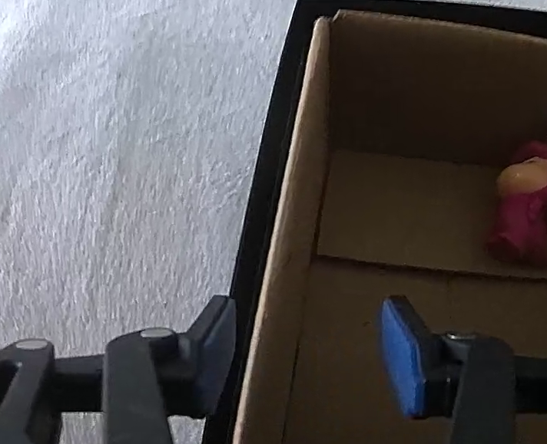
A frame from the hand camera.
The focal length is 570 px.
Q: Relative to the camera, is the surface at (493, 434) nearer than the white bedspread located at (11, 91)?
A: Yep
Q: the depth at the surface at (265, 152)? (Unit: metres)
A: About 0.294m
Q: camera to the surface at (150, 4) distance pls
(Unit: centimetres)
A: About 41.2cm
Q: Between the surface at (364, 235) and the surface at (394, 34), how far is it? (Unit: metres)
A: About 0.097m
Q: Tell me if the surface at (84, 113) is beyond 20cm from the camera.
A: Yep
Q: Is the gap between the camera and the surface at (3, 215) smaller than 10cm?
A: Nope
